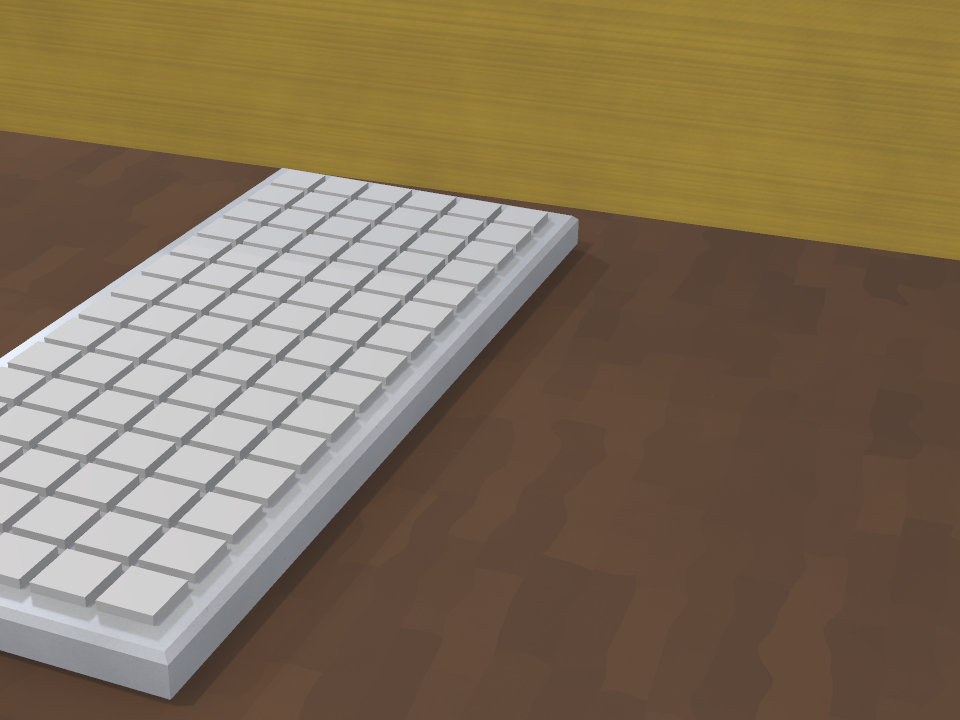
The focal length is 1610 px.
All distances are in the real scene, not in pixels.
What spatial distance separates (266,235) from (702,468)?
0.197 meters

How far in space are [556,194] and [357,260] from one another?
0.377m

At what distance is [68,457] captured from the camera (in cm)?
45.1

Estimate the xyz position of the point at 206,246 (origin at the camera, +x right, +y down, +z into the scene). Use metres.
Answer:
(-0.099, -0.041, 0.580)

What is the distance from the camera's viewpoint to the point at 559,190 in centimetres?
93.2

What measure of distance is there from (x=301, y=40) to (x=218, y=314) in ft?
1.459

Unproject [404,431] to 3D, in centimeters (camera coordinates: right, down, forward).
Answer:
(-2.3, 2.2, 49.0)

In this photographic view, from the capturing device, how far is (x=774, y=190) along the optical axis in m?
0.892

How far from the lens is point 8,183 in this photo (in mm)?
678

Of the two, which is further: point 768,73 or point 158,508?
point 768,73

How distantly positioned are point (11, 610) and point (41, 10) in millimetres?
675

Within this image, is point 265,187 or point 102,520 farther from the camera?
point 265,187

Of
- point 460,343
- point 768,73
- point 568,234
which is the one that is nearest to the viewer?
point 460,343

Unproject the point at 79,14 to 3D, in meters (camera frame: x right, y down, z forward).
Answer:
(-0.244, -0.210, 0.978)

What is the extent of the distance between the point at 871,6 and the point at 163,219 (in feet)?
1.312

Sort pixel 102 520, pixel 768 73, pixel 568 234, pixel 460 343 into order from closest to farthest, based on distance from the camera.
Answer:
pixel 102 520 < pixel 460 343 < pixel 568 234 < pixel 768 73

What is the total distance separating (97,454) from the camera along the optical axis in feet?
1.488

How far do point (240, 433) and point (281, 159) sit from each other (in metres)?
0.541

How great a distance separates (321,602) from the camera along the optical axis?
41.7 centimetres

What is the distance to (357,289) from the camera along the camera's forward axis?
55.5 centimetres

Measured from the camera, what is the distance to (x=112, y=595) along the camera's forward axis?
15.33 inches

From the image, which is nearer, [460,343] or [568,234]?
[460,343]

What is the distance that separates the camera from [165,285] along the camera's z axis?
550mm
